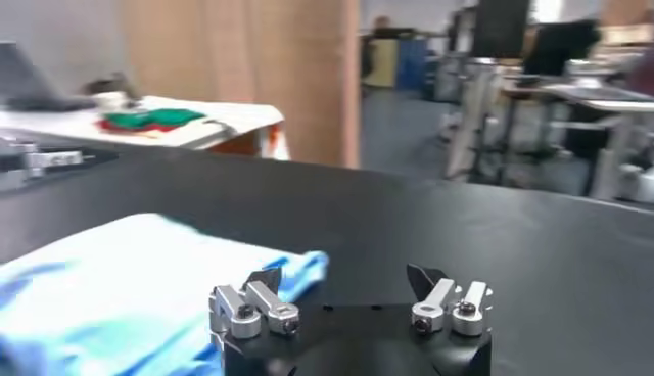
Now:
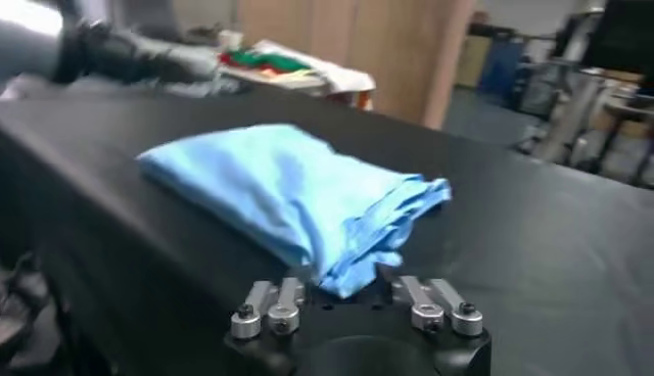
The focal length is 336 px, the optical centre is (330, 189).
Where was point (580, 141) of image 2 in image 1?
[490, 121]
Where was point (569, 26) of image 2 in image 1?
[456, 21]
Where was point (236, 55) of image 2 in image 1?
[116, 119]
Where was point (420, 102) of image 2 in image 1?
[336, 118]
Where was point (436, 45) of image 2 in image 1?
[338, 61]
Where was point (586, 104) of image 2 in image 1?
[483, 92]
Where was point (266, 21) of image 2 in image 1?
[163, 66]
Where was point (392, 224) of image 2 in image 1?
hidden
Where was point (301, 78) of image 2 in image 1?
[195, 129]
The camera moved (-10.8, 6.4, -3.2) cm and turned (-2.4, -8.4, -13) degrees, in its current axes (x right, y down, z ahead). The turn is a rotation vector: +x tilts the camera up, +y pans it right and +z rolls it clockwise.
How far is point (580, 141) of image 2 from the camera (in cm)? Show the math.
In image 1: (490, 121)
Lens distortion: small
Corrected for the turn = (490, 121) rotated by (2.4, 8.4, 13) degrees = (571, 147)
Disparity in x = 571 - 580 = -9 px, too small to triangulate
Depth by eye ≈ 205.5 cm
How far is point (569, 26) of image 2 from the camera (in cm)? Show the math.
In image 1: (456, 21)
Lens distortion: small
Corrected for the turn = (456, 21) rotated by (2.4, 8.4, 13) degrees = (560, 31)
Disparity in x = 560 - 569 = -9 px, too small to triangulate
Depth by eye ≈ 260.8 cm
